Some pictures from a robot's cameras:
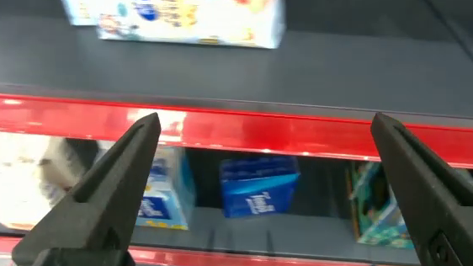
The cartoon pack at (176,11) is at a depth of 263 mm.
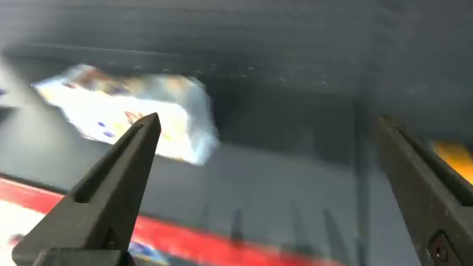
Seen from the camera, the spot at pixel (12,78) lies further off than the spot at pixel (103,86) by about 196 mm.
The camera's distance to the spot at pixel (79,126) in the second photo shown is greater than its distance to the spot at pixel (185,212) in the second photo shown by 87 mm.
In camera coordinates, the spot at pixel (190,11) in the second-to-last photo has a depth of 263 mm.
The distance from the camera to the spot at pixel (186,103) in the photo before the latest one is 245 mm.
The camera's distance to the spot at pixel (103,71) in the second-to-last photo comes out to 270 mm.
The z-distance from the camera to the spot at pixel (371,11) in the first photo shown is 338 mm.
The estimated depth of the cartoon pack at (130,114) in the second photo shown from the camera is 359 mm.
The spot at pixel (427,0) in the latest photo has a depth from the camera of 332 mm.
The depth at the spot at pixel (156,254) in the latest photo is 335 mm.
